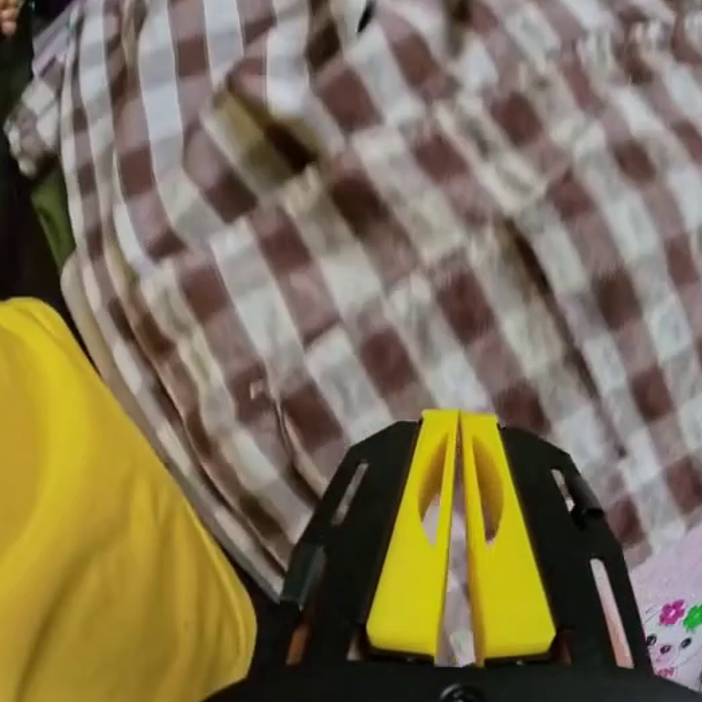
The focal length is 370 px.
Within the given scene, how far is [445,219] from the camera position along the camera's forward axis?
214mm

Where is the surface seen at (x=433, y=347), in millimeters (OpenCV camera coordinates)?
(49, -2, 220)

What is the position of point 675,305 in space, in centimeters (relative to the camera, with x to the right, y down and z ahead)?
(20.5, -3.8, 18.2)

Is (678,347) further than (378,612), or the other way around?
(678,347)

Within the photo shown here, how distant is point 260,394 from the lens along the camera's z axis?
241 mm

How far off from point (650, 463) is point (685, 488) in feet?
0.131

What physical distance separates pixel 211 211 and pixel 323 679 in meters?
0.270

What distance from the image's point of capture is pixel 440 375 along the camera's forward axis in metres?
0.220

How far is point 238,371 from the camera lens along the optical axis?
0.801ft

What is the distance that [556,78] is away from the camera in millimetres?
193

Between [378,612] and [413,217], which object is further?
[413,217]

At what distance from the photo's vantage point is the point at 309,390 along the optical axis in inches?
9.13

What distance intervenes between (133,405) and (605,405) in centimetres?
34.5

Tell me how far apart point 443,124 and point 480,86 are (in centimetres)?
4.0

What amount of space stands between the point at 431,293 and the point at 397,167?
8.2 centimetres

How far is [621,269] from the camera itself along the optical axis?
0.622 feet

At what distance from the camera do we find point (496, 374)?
0.698ft

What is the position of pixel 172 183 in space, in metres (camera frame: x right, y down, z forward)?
(-0.135, -0.123, 0.258)

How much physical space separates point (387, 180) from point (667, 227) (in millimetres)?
183

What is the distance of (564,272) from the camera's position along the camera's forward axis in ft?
0.652

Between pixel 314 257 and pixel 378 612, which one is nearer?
pixel 378 612
